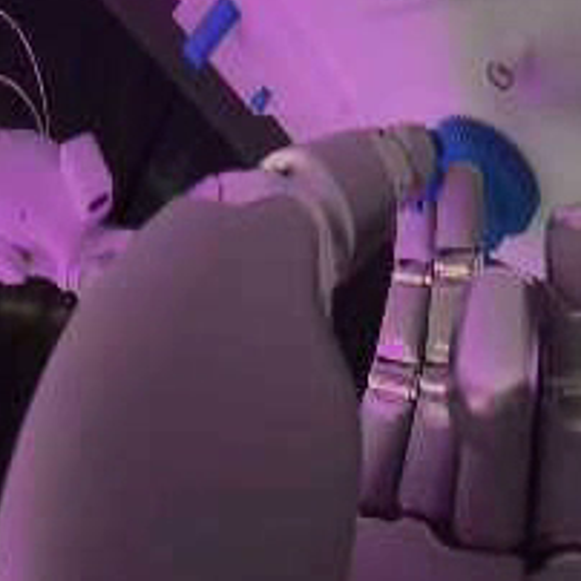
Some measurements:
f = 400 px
Estimate the camera's range to the surface at x=516, y=67.
I'd estimate 104 mm.
What's the depth to the surface at x=565, y=194?
129 mm, roughly.
Range to the surface at x=553, y=35?
Looks like 84 mm.
Which lies at the greater depth: the surface at x=257, y=81 or the surface at x=329, y=47?
The surface at x=257, y=81 is further.
please estimate depth for the surface at x=291, y=18
It's roughly 185 mm from the lens.
What's the camera depth reading for the surface at x=461, y=47?
About 117 mm.
How far apart are the surface at x=553, y=35 and the surface at x=257, y=81 in real space, point to point?
Around 237 mm, point to point.
distance the surface at x=565, y=194 and the surface at x=516, y=67
The distance is about 52 mm.
